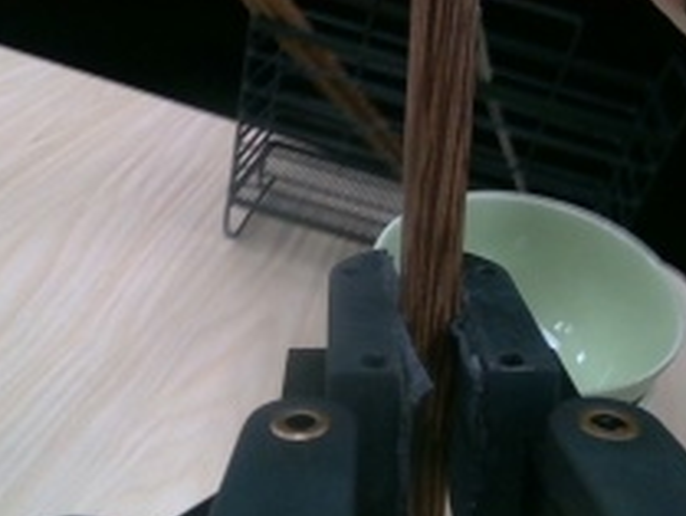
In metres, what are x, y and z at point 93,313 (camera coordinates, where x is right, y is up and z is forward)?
(-0.117, -0.026, 0.334)

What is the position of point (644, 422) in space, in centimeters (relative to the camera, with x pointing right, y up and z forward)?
(3.1, -1.7, 7.4)

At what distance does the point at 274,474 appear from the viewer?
0.216 ft

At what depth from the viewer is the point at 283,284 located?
0.385 metres

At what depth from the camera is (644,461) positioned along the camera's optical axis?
0.221 ft

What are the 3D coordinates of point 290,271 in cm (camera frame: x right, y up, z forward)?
(-2.9, -0.7, 39.5)

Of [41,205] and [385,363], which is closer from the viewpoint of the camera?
[385,363]

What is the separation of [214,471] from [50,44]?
1161mm

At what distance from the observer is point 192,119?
0.519 meters

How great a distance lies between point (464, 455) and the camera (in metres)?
0.085

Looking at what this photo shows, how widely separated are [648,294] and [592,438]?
243mm

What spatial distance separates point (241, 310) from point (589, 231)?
0.171m

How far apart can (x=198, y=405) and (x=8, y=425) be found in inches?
2.91

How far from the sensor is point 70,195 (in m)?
0.409

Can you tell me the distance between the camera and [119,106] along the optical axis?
50.8 cm

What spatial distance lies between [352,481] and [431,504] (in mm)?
33

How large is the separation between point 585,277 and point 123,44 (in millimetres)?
1055

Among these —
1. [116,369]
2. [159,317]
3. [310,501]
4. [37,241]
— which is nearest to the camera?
[310,501]

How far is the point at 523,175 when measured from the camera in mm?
377

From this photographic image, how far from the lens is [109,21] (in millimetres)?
1173

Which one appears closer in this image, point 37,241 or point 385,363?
point 385,363

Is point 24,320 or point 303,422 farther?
point 24,320

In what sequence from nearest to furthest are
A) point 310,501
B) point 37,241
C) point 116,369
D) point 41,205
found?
point 310,501 → point 116,369 → point 37,241 → point 41,205
